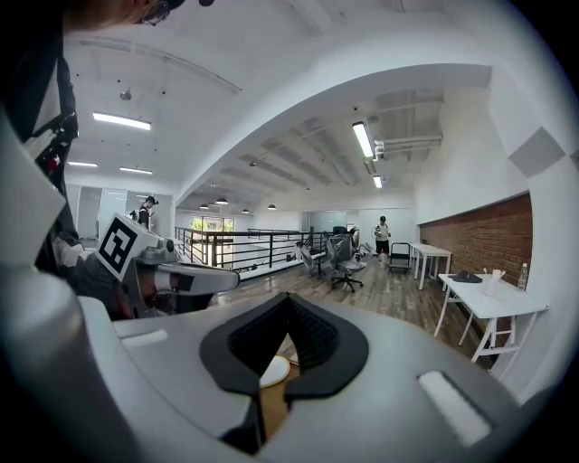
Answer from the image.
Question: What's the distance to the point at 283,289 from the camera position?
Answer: 236.8cm

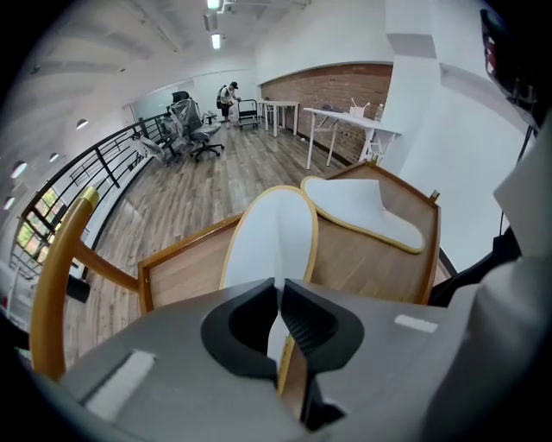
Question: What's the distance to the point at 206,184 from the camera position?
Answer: 148.5cm

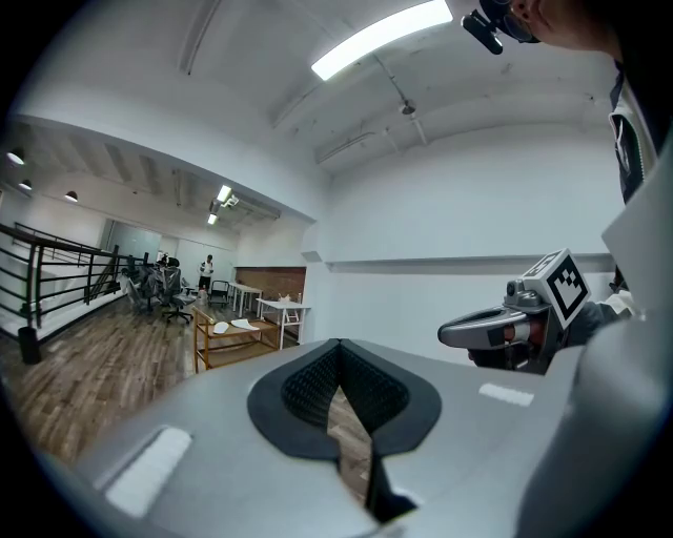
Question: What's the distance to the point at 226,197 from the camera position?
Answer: 313.3cm

